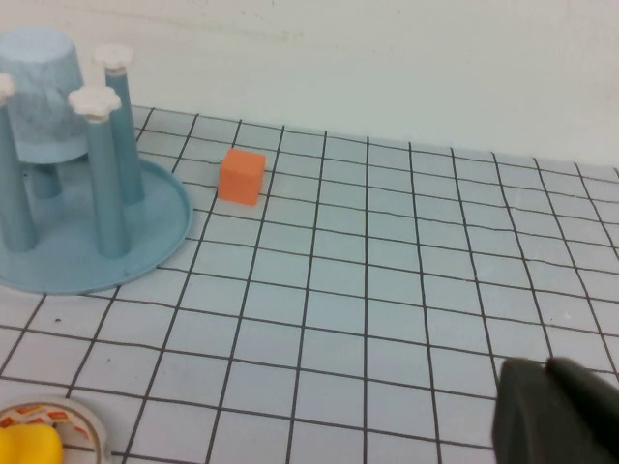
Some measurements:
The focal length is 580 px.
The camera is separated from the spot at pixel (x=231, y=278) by 44.3 cm.
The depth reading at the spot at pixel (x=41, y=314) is 39.5 cm.
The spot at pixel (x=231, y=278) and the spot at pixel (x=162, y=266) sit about 5.3 cm from each other.
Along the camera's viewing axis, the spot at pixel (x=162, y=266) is 44.3 cm out.
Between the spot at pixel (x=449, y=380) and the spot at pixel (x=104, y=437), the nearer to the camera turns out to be the spot at pixel (x=104, y=437).
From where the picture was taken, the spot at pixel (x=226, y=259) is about 45.8 cm away.
